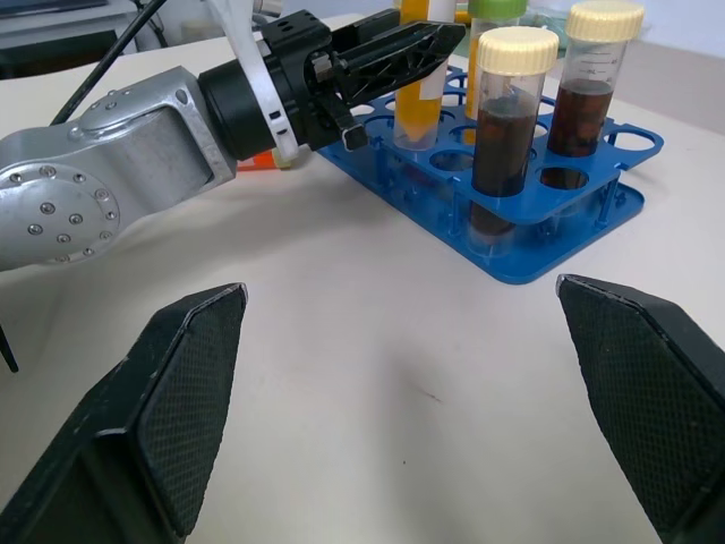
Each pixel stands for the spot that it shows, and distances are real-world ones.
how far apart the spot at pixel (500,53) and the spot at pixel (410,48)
~41 mm
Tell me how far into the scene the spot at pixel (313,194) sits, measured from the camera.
~325 mm
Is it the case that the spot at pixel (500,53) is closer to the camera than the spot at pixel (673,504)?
no
